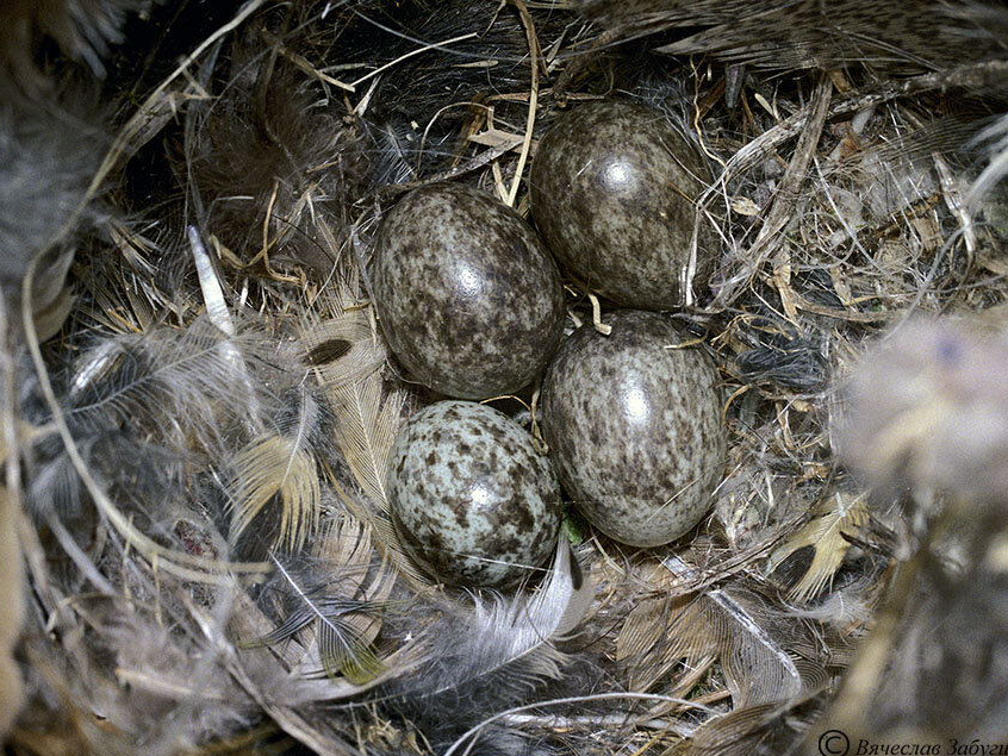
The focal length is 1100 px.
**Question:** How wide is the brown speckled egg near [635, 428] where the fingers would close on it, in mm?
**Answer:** 15 mm.

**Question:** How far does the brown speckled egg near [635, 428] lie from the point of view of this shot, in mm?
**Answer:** 92 mm.

